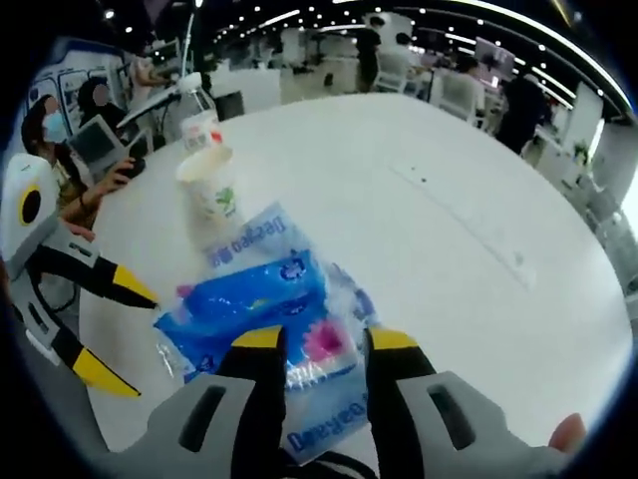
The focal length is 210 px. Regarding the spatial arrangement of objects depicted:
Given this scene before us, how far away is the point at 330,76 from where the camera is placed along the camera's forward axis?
12.405 ft

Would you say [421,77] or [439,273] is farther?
[421,77]

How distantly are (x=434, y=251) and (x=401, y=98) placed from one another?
788mm

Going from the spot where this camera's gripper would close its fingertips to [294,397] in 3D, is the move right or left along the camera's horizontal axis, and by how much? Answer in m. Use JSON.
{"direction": "left", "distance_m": 0.032}

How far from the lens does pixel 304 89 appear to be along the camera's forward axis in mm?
3737

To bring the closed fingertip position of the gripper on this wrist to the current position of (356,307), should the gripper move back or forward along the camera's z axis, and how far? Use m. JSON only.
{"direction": "forward", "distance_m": 0.042}

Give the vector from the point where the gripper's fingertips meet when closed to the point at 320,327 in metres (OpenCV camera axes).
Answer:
(-0.013, 0.011, 0.015)

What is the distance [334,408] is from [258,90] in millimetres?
2142

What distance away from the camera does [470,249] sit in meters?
0.217

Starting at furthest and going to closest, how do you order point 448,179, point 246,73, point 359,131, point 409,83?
point 409,83 → point 246,73 → point 359,131 → point 448,179

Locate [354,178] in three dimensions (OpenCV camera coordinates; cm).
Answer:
(4.6, -8.5, 30.2)

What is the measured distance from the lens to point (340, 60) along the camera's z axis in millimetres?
3259

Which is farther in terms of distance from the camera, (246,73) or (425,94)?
(425,94)

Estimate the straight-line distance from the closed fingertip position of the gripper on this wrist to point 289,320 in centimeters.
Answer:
3.8

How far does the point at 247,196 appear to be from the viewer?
0.908 feet

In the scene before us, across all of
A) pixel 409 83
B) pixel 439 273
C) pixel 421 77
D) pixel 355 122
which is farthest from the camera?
pixel 421 77

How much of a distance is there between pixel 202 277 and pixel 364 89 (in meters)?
3.740

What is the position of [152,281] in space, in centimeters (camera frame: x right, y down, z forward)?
(-20.2, 5.4, 18.5)

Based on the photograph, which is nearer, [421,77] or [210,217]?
[210,217]

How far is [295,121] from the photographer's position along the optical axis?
1.523 ft

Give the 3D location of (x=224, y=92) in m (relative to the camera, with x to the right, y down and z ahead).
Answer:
(-0.873, -1.274, 1.410)

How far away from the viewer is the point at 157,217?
0.837 feet

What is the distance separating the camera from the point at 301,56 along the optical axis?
380.7cm

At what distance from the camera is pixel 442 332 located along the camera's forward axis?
0.517ft

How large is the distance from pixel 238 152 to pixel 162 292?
0.293 meters

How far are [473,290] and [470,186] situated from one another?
21.7 centimetres

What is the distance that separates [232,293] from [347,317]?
0.305ft
